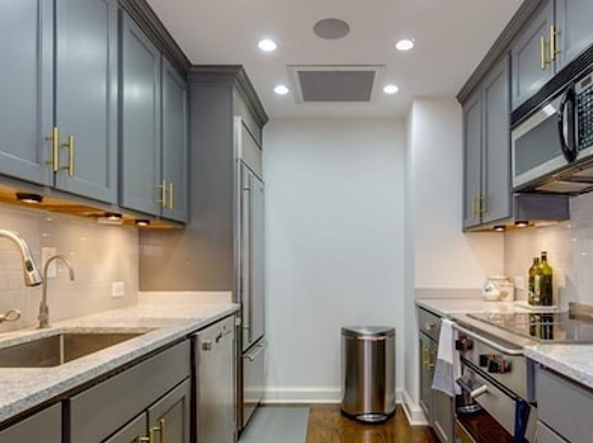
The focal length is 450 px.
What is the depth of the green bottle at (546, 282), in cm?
262.9
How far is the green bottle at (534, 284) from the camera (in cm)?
271.1
